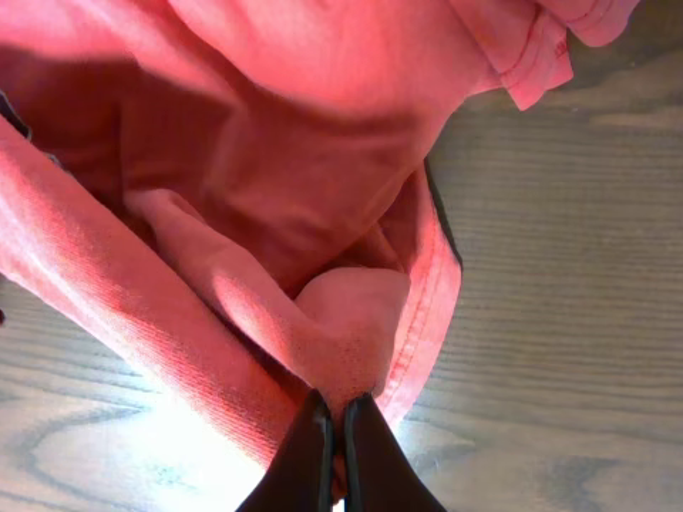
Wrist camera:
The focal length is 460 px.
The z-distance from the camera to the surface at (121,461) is 11.1in.
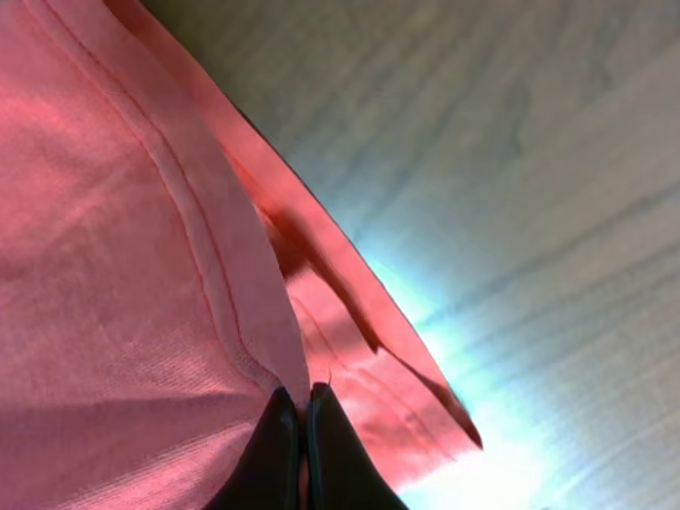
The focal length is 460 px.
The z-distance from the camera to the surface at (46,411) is 6.5in.
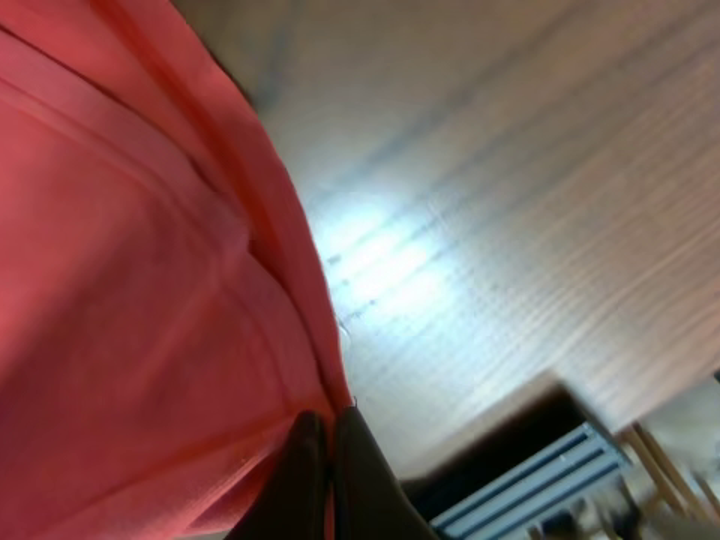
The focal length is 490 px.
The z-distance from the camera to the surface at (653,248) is 8.6in.
